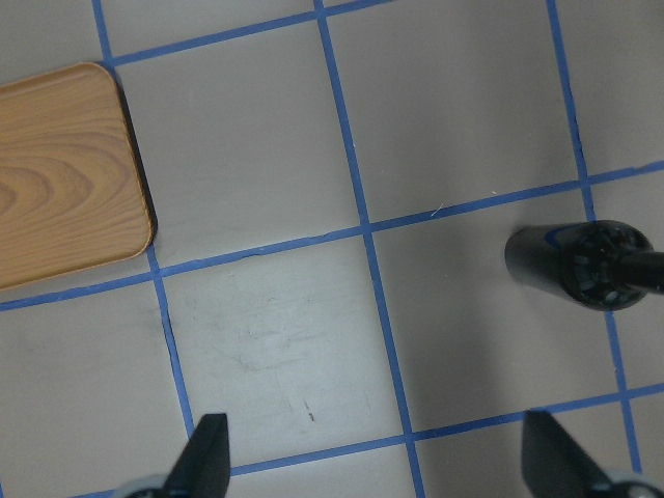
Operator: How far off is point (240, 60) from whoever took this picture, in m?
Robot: ~0.527 meters
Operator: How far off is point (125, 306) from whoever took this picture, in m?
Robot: ~0.545 meters
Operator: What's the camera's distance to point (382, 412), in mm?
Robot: ~539 millimeters
